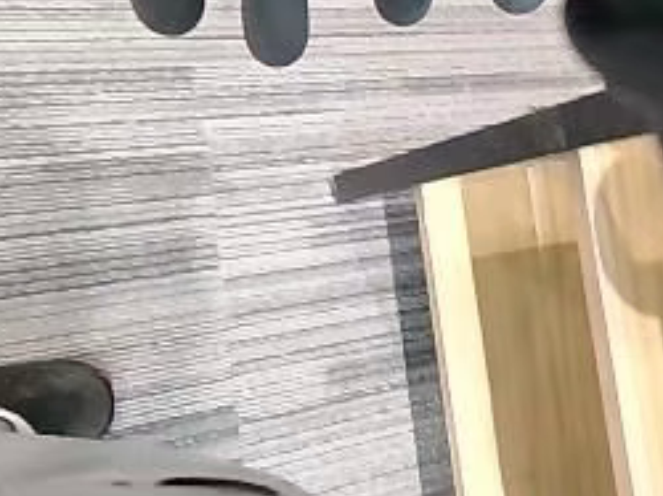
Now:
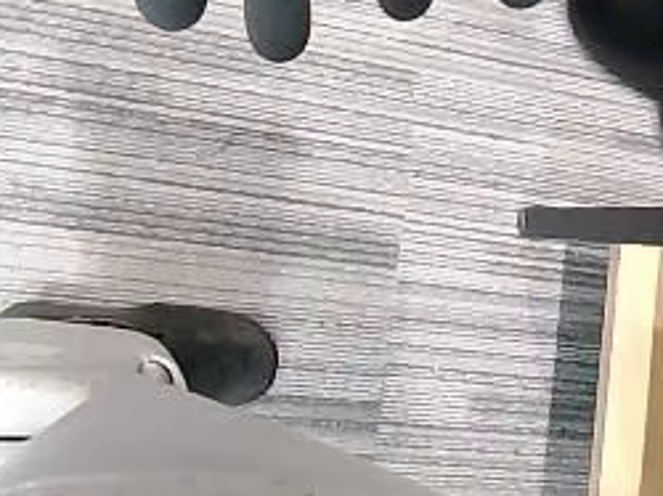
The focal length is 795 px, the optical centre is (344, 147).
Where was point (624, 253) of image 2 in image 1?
[426, 192]
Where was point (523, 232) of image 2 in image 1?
[338, 198]
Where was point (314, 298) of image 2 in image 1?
[139, 321]
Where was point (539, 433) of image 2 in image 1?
[400, 386]
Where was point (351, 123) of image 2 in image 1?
[135, 134]
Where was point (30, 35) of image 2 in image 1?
out of view
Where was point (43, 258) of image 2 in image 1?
out of view
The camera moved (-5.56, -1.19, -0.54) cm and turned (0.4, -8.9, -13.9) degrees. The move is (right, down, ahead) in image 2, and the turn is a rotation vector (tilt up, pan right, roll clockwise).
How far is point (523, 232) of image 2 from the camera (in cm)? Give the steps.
Same point in image 1: (338, 198)
Lens distortion: small
Without the rotation = (338, 198) rotated by (-0.4, 8.9, 13.9) degrees = (448, 216)
Parallax in x = 448 - 523 = -75 px
Pixels from centre = 448 - 344 = 104 px
Depth = (focal length * move right - pixels from centre * move ahead) / parallax = (795 * (-5.56) - 104 * (-0.54)) / (-75) = (-4420.2 - (-56.16)) / (-75) = -4364.04 / (-75) = 58.2 cm
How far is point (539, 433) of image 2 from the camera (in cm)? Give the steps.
Same point in image 1: (400, 386)
Lens distortion: small
Without the rotation = (400, 386) rotated by (-0.4, 8.9, 13.9) degrees = (464, 418)
Parallax in x = 464 - 539 = -75 px
Pixels from centre = 464 - 344 = 120 px
Depth = (focal length * move right - pixels from centre * move ahead) / parallax = (795 * (-5.56) - 120 * (-0.54)) / (-75) = (-4420.2 - (-64.8)) / (-75) = -4355.4 / (-75) = 58.1 cm
